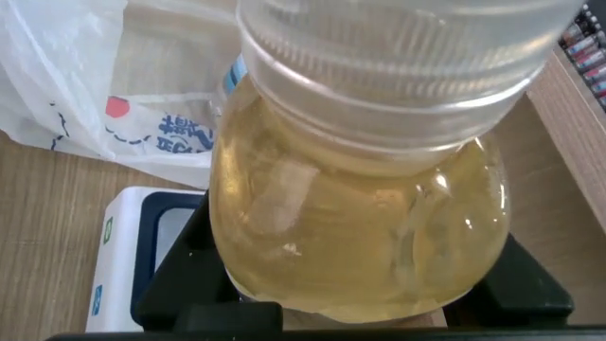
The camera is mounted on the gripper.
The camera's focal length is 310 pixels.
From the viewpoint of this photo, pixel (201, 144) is 30.0 cm away.
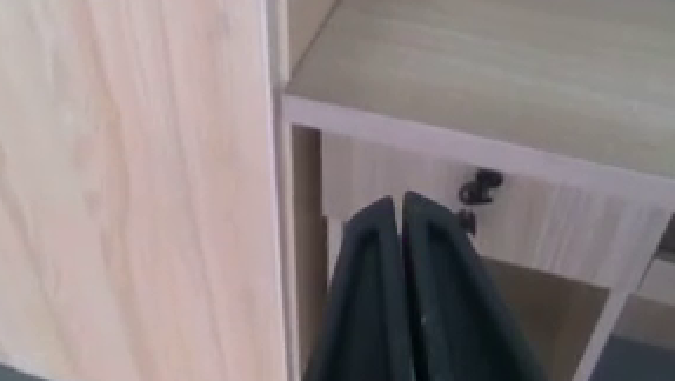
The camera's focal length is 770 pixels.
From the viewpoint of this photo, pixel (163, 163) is 65.0 cm away.
